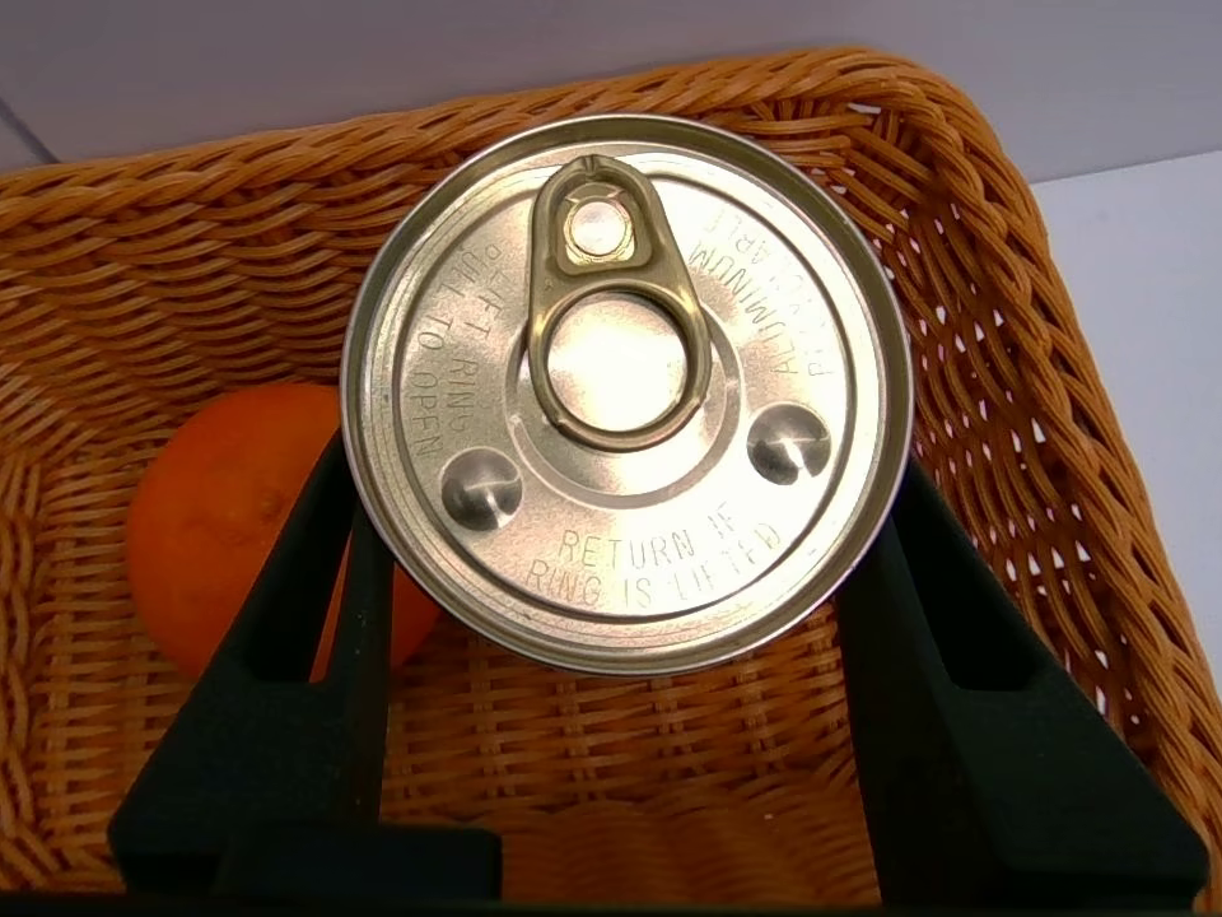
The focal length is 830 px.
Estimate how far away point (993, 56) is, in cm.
22.5
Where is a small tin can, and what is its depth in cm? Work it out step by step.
Location: (629, 386)
Edge pixels: (428, 195), (828, 595)
Size in pixels = sqrt((828 - 428)^2 + (595 - 195)^2) = 566 px
True size: about 6.8 cm
Depth = focal length * true size / size in pixels = 830 * 6.8 / 566 = 10.0 cm
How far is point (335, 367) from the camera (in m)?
0.251
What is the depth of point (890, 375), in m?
0.102
